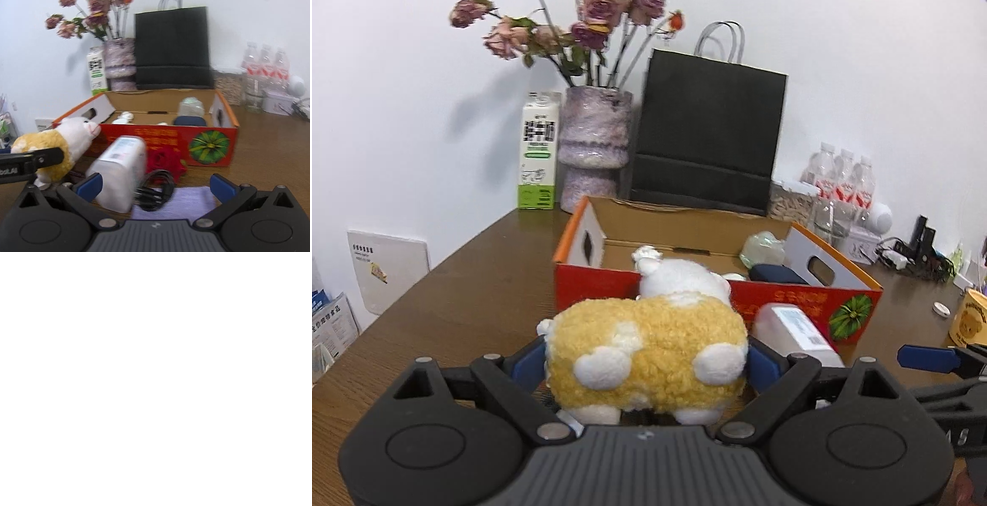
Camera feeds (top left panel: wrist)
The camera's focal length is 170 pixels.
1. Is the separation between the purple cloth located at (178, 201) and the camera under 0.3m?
Yes.
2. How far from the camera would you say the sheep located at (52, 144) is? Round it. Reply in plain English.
I'd estimate 0.17m.
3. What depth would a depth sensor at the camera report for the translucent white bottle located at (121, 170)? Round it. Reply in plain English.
It's roughly 0.16m from the lens.
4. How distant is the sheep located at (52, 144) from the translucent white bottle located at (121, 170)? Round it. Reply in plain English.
0.09m or so.
